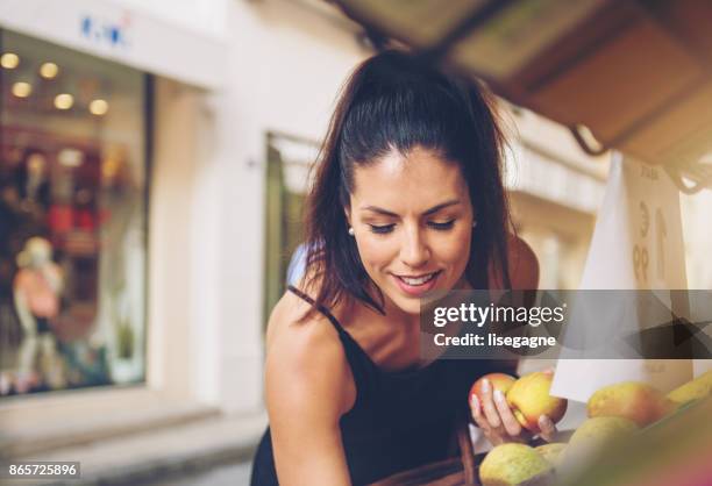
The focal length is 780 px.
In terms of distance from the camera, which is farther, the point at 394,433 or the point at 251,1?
the point at 251,1

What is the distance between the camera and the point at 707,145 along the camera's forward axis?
4.13 ft

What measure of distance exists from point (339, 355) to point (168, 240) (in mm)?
1473

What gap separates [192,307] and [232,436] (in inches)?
14.3

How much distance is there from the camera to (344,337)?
1.25m

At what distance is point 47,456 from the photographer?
160cm

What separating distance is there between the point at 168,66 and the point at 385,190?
7.72ft

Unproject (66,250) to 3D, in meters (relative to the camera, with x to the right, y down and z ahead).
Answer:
(-1.94, 0.05, 5.23)

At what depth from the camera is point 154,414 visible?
2.54 metres

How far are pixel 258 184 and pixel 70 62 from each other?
2.05 metres

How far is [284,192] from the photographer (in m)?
1.58

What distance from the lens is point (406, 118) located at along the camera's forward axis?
1203mm

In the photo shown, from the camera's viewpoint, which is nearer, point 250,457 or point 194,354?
point 250,457

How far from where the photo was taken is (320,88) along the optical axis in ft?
4.50

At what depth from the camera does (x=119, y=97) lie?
3760mm

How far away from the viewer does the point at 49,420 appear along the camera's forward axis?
2.63m

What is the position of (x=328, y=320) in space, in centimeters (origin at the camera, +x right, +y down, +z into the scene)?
(-4, 12, 124)

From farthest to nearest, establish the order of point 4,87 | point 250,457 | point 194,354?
point 4,87, point 194,354, point 250,457

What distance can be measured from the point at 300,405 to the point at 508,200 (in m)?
0.48

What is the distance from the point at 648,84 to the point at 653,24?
0.14 m

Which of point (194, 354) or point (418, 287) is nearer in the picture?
point (418, 287)

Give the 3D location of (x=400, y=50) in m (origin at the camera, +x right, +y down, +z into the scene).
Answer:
(0.06, -0.28, 1.13)

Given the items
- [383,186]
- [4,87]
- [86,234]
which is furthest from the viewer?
[86,234]
